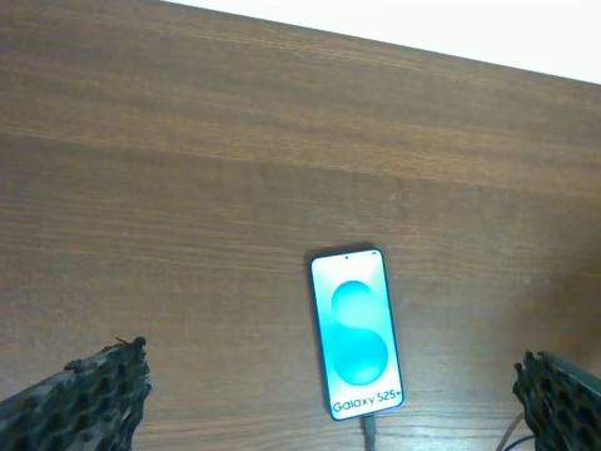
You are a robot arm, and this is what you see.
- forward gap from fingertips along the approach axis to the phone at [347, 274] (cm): 26.5
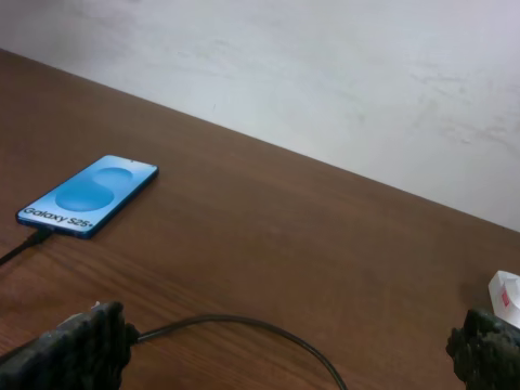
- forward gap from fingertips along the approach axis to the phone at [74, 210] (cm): 24.6
